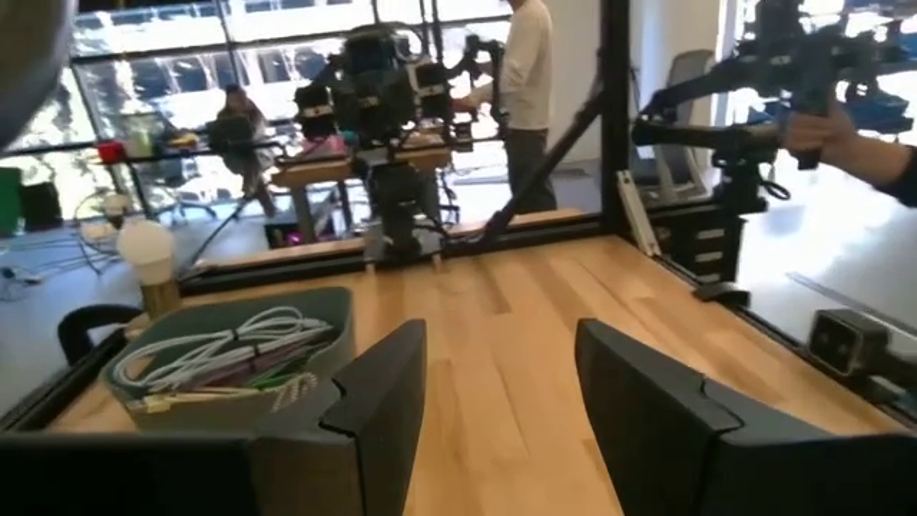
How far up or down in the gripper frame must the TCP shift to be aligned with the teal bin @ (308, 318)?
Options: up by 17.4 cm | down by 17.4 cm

down by 17.4 cm

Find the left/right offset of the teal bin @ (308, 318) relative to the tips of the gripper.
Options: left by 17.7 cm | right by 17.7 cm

left by 17.7 cm

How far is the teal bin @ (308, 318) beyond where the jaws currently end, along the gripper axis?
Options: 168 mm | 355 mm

355 mm

